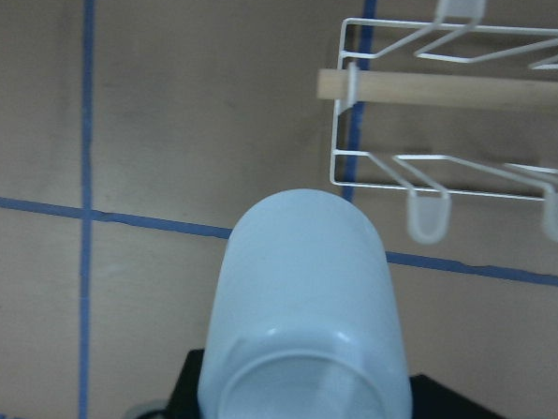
From the camera's point of view, which is nearer: the surface at (187, 394) or the wooden rod seen at (441, 90)?
The surface at (187, 394)
What's the spatial distance between the wooden rod seen at (441, 90) and the surface at (445, 334), in millimetres?
~268 millimeters
How much distance separates the camera from the surface at (445, 334), in millimetres?
~389 millimeters
From this vantage point, how far off is the surface at (517, 370), in millimetres?
~387 millimeters
Find the depth of the surface at (57, 49). (in millimetres)
~388 millimeters
So how far away from us is the surface at (224, 59) in this picture, in millimetres?
~372 millimeters
how far apart the surface at (517, 370) and the surface at (57, 49)
(in millimetres)
~500 millimeters
Tell me the distance from the camera to the surface at (532, 243). (in millimetres)
~368 millimeters
